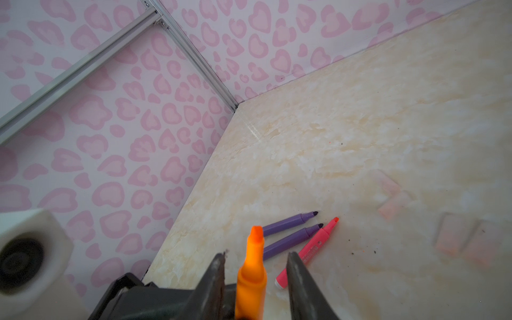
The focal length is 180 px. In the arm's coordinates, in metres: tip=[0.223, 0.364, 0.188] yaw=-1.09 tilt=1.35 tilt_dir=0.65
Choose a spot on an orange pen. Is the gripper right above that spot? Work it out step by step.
Orange pen: at (251, 281)
Going straight down, the gripper lands at: (252, 263)
Offset right in the picture: about 0.002 m
Offset up in the picture: about -0.010 m
Picture right, in the arm's axes = (cos(yaw), sin(yaw)) = (cos(-1.09), sin(-1.09)) = (0.462, -0.887)
Picture up, in the arm's axes = (-sin(yaw), cos(yaw)) = (0.887, 0.462)
Move = offset right * picture right + offset up * picture up = 0.002 * (0.462, -0.887) + (-0.010) * (0.887, 0.462) = (-0.008, -0.006) m
Target = tip + move = (0.223, 0.364) + (-0.008, -0.006) = (0.215, 0.358) m
Length of the move = sqrt((-0.008)^2 + (-0.006)^2) = 0.010 m
Lined up (within 0.02 m)? 0.010 < 0.02, so yes
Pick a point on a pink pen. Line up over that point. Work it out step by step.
Pink pen: at (322, 236)
Going straight down, the gripper lands at: (252, 263)
Offset right in the picture: about -0.006 m, after correcting for the viewing angle (in raw pixels, the point is right of the landing spot)
Offset up in the picture: about 0.080 m
Picture right, in the arm's axes = (cos(yaw), sin(yaw)) = (cos(-1.09), sin(-1.09)) = (0.462, -0.887)
Picture up, in the arm's axes = (-sin(yaw), cos(yaw)) = (0.887, 0.462)
Move = offset right * picture right + offset up * picture up = -0.006 * (0.462, -0.887) + 0.080 * (0.887, 0.462) = (0.068, 0.042) m
Target = tip + move = (0.223, 0.364) + (0.068, 0.042) = (0.291, 0.406) m
Length of the move = sqrt(0.068^2 + 0.042^2) = 0.080 m
Lined up already (within 0.02 m)? 0.080 >= 0.02, so no
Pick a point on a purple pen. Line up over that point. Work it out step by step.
Purple pen: at (304, 234)
Going straight down, the gripper lands at: (252, 263)
Offset right in the picture: about -0.030 m, after correcting for the viewing angle (in raw pixels, the point is right of the landing spot)
Offset up in the picture: about 0.090 m
Picture right, in the arm's axes = (cos(yaw), sin(yaw)) = (cos(-1.09), sin(-1.09)) = (0.462, -0.887)
Picture up, in the arm's axes = (-sin(yaw), cos(yaw)) = (0.887, 0.462)
Move = offset right * picture right + offset up * picture up = -0.030 * (0.462, -0.887) + 0.090 * (0.887, 0.462) = (0.066, 0.068) m
Target = tip + move = (0.223, 0.364) + (0.066, 0.068) = (0.289, 0.432) m
Length of the move = sqrt(0.066^2 + 0.068^2) = 0.095 m
Lined up already (within 0.02 m)? 0.095 >= 0.02, so no
